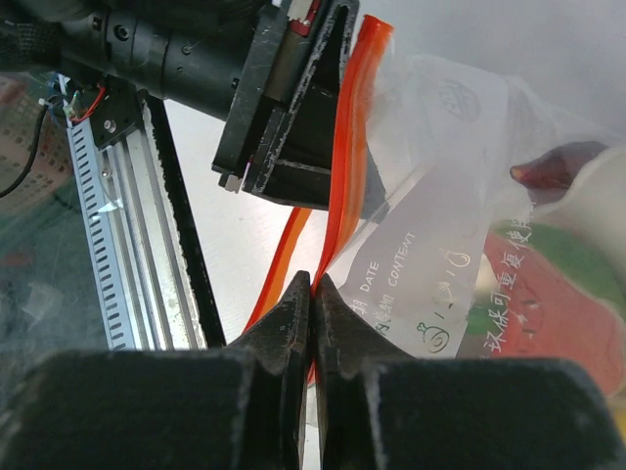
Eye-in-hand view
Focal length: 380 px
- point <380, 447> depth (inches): 1.2
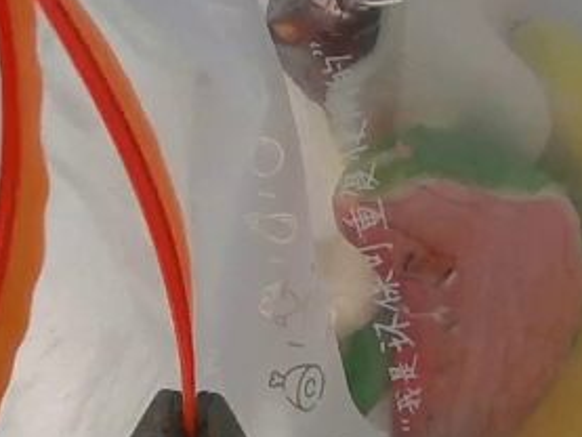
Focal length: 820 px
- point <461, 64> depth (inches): 9.5
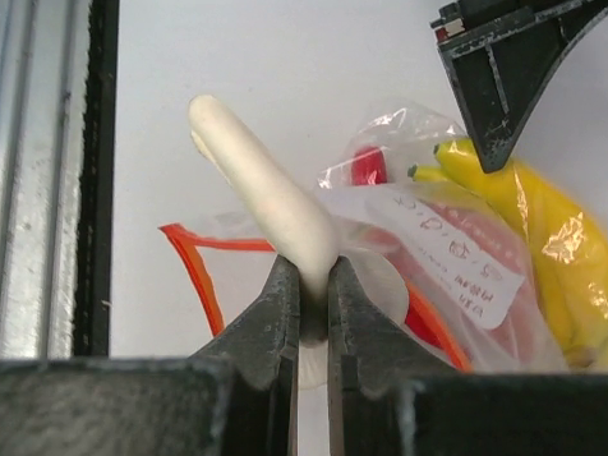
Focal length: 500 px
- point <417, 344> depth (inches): 3.4
